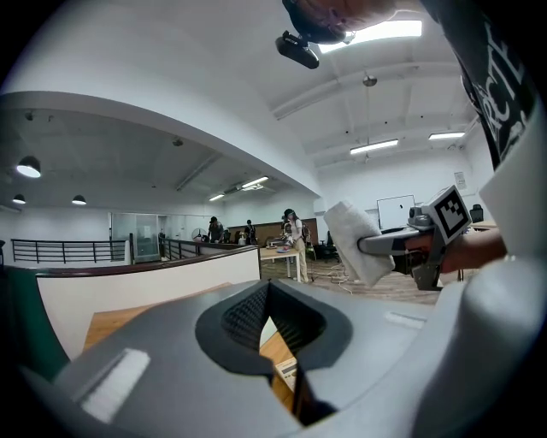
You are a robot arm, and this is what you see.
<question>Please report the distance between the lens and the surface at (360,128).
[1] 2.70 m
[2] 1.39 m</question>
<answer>1</answer>
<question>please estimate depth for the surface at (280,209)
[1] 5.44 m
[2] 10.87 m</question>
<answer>1</answer>
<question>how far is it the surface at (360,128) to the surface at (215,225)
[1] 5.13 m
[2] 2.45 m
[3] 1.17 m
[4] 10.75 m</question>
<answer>1</answer>
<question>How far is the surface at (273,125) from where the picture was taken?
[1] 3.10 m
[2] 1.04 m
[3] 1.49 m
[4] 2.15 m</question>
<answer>4</answer>
